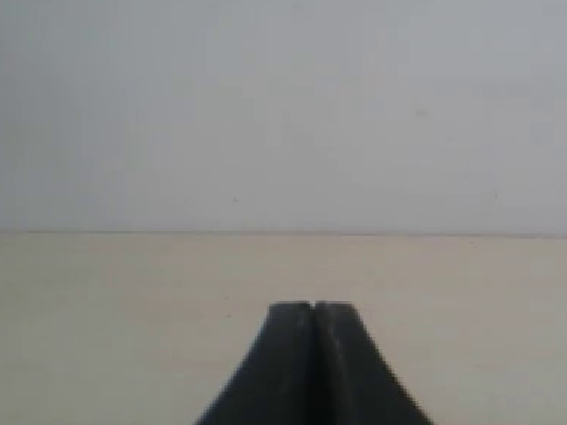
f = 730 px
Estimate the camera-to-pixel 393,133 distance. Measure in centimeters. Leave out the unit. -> 67.7
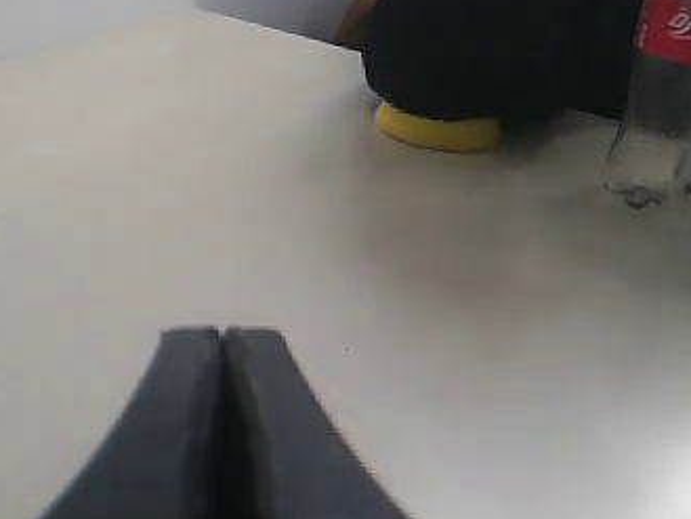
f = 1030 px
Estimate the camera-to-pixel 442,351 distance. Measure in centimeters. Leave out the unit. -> 57.0
